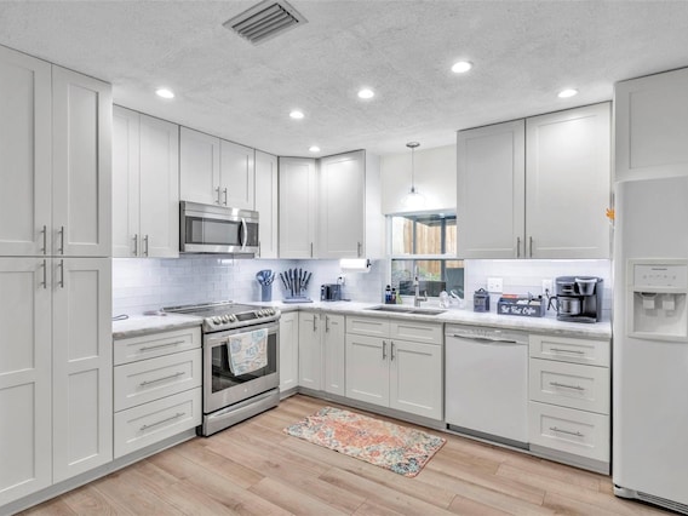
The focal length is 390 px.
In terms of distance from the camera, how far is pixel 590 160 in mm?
2780

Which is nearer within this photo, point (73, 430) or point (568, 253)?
point (73, 430)

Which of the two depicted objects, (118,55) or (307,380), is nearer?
(118,55)

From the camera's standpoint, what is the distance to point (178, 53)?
7.18 feet

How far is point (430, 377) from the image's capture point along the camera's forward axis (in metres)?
3.21

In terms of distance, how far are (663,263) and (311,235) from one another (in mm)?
3075

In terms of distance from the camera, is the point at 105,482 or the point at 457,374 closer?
the point at 105,482

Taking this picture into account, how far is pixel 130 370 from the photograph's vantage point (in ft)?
8.84

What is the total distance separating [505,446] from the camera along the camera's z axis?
2.90m

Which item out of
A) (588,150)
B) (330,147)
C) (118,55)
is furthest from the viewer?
(330,147)

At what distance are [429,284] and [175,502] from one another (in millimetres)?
2770

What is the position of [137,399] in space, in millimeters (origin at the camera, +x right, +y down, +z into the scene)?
(-1406, 963, 2738)

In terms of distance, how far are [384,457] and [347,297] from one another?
200 centimetres

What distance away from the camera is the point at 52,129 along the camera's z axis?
2.34 m

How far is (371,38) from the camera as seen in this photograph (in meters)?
1.99

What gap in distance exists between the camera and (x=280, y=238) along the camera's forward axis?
14.1ft

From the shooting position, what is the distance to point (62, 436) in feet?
7.75

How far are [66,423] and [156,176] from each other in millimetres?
1809

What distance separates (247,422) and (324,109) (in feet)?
8.69

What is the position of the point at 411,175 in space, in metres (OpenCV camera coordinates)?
(0.71, -0.87, 4.10)

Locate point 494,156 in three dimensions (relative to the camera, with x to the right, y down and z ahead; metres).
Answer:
(1.24, -0.83, 3.20)

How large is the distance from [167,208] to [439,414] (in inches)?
109

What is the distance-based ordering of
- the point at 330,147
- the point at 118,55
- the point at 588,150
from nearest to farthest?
the point at 118,55 → the point at 588,150 → the point at 330,147
